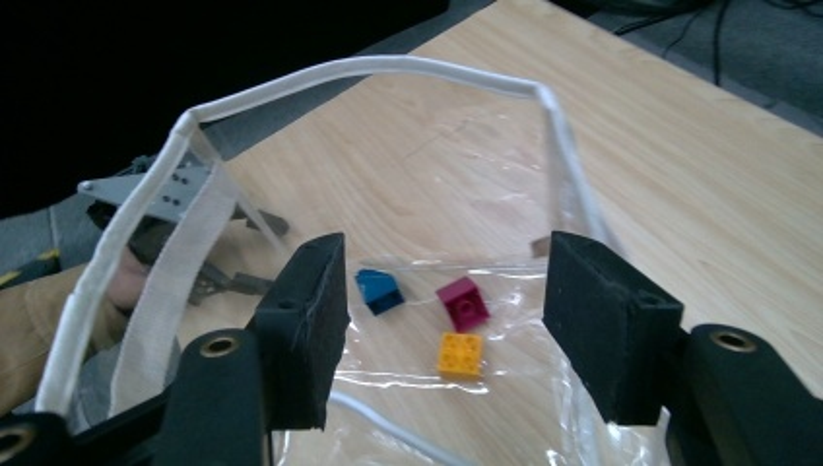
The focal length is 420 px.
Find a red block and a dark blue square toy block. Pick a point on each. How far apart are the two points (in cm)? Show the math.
Red block: pixel (459, 296), depth ≈ 34.1 cm
Dark blue square toy block: pixel (375, 282), depth ≈ 35.8 cm
Difference across the image ≈ 6.9 cm
Depth difference = 35.8 − 34.1 = 1.7 cm
Straight-line distance = √(difference across the image² + depth difference²) = √(6.9² + 1.7²) = 7.1 cm
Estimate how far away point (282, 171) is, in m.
0.493
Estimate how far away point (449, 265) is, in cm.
39.1
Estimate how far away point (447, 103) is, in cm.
50.3
